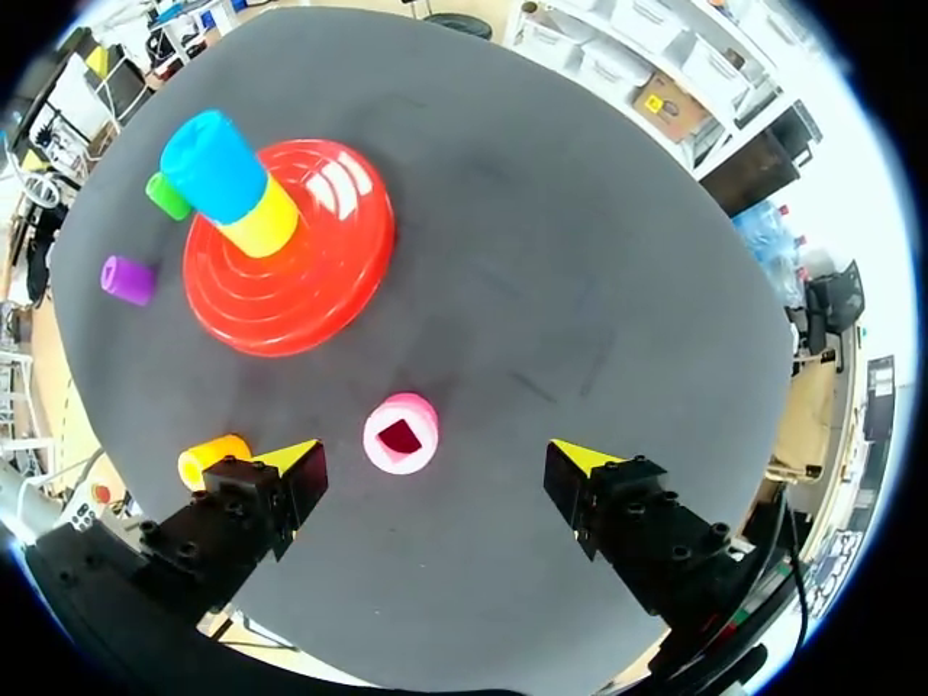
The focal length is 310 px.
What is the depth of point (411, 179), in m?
0.210
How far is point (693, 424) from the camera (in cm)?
19.9
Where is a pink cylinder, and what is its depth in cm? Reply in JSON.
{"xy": [400, 428], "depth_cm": 13.9}
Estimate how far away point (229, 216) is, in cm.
12.2
